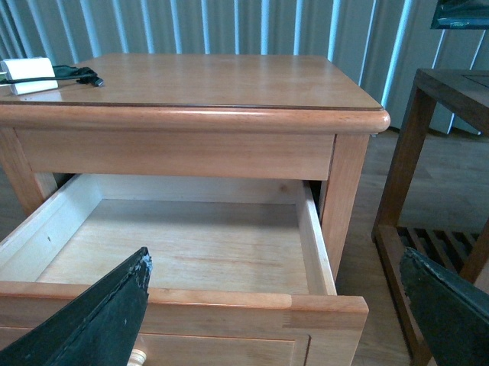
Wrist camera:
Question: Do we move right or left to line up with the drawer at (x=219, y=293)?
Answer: left

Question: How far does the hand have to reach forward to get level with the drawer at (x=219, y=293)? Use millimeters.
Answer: 83 mm

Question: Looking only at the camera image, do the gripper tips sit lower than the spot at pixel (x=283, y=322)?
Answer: no

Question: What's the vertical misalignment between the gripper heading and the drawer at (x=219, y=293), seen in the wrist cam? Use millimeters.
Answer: 117 mm down

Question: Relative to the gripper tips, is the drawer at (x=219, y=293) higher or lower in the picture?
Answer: lower

